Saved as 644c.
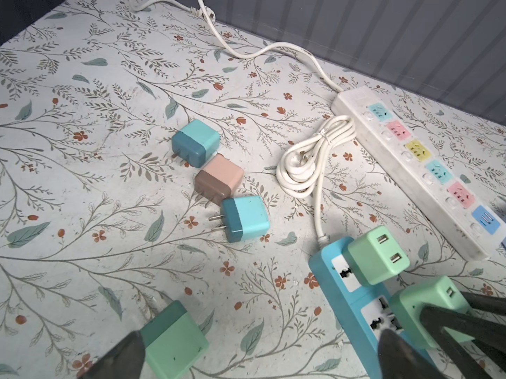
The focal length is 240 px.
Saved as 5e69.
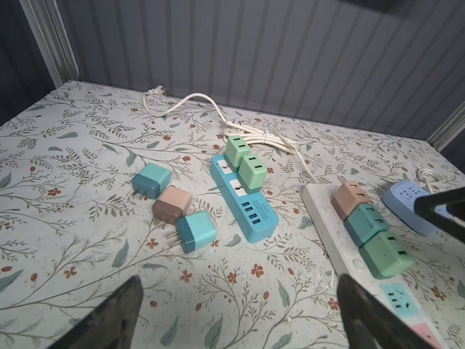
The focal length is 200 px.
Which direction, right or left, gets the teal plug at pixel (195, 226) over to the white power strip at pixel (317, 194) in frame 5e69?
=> right
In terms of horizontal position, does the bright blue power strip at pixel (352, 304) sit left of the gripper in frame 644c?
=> no
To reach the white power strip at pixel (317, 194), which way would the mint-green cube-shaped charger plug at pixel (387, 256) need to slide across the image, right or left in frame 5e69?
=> left
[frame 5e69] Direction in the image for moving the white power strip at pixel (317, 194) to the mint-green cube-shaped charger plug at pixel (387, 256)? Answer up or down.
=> down
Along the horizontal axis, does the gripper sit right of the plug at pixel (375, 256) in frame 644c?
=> no
